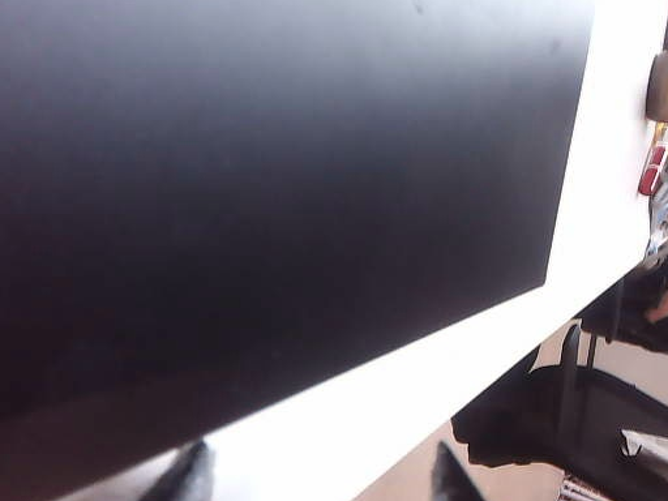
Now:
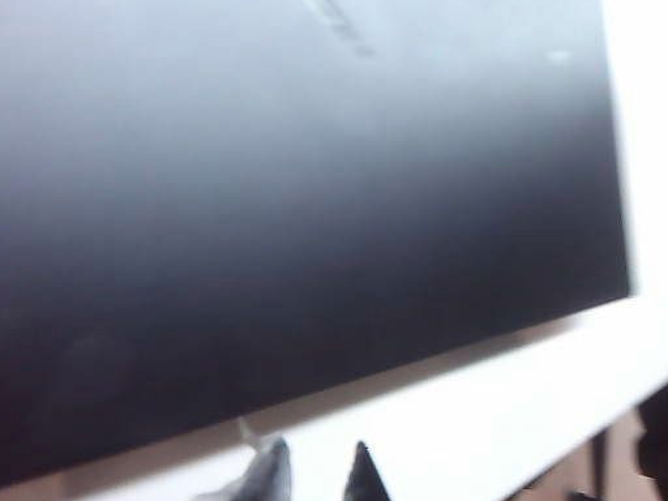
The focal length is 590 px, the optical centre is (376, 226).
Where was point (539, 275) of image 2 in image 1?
[491, 264]
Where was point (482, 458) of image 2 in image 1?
[390, 424]
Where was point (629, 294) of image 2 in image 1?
[543, 283]
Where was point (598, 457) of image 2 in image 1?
hidden
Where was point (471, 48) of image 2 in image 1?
[497, 21]
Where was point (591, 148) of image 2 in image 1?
[553, 141]
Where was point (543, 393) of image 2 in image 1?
[447, 362]
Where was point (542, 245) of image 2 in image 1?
[500, 235]
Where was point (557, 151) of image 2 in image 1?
[531, 142]
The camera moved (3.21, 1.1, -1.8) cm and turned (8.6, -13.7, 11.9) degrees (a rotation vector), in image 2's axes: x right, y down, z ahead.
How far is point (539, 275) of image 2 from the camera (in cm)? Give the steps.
Same point in image 1: (491, 264)
Lens distortion: small
Corrected for the turn = (491, 264) rotated by (-8.6, 13.7, -11.9) degrees = (667, 318)
Disparity in x = 667 - 539 = 128 px
Pixels from centre = 667 - 376 = 291 px
Depth = (focal length * move right - pixels from centre * move ahead) / disparity = (590 * 3.21 - 291 * (-1.8)) / 128 = (1893.9 - (-523.8)) / 128 = 2417.7 / 128 = 18.9 cm
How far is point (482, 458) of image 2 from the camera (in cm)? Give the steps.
Same point in image 1: (390, 424)
Lens distortion: small
Corrected for the turn = (390, 424) rotated by (-8.6, 13.7, -11.9) degrees = (596, 516)
Disparity in x = 596 - 482 = 114 px
Pixels from centre = 596 - 376 = 220 px
Depth = (focal length * move right - pixels from centre * move ahead) / disparity = (590 * 3.21 - 220 * (-1.8)) / 114 = (1893.9 - (-396)) / 114 = 2289.9 / 114 = 20.1 cm
